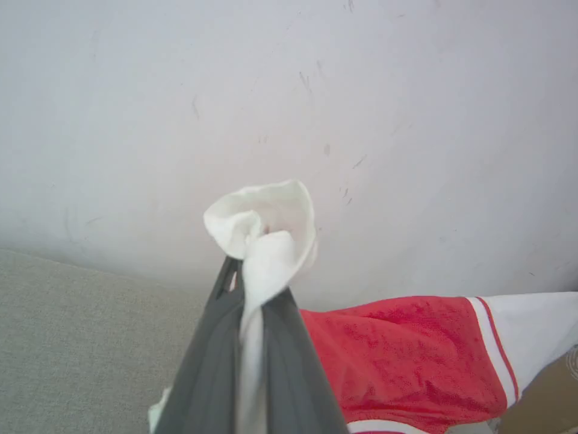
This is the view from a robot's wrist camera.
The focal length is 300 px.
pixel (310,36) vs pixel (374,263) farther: pixel (374,263)
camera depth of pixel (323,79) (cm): 39.6
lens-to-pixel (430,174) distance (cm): 52.4
